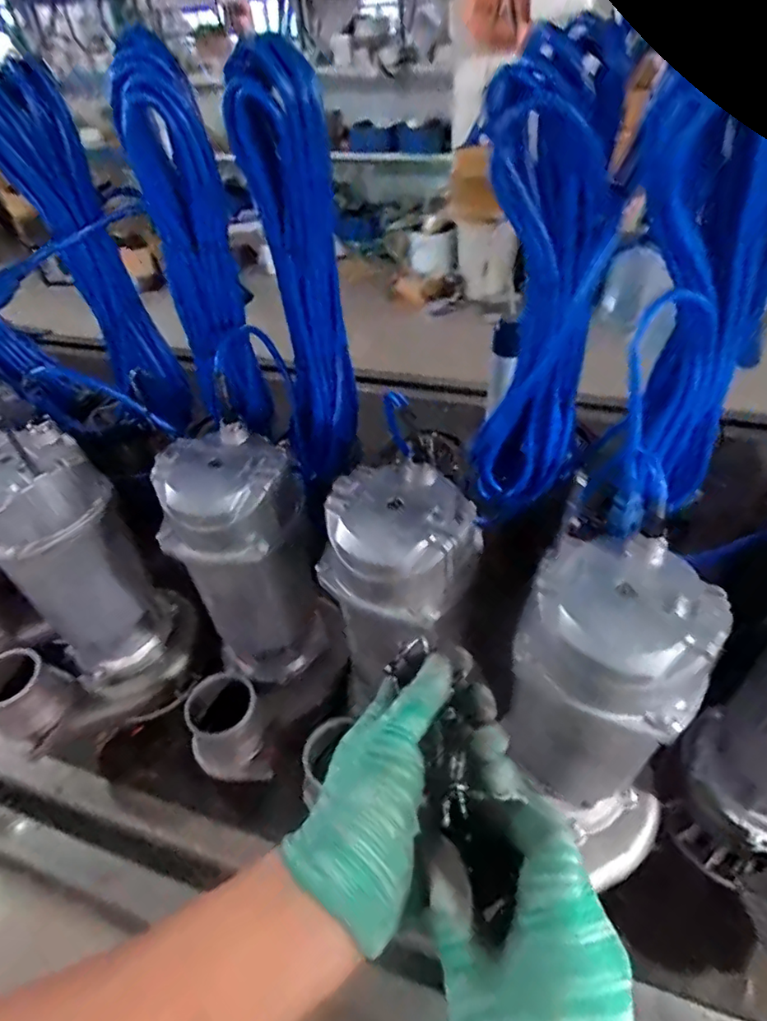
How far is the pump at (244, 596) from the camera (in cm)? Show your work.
Edge pixels: (222, 424), (271, 777)
Physical size ≈ 36.6 cm
Size in the image = √((271 − 222)² + (777 − 424)²) = 356 px
Focal length ≈ 550 px
Depth = focal length × physical size ÷ size in the image = 550 × 36.6 ÷ 356 = 56.5 cm
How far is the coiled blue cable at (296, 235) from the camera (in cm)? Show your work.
Edge pixels: (255, 34), (348, 468)
Physical size ≈ 38.7 cm
Size in the image = √((348 − 255)² + (468 − 34)²) = 444 px
Depth = focal length × physical size ÷ size in the image = 550 × 38.7 ÷ 444 = 47.9 cm
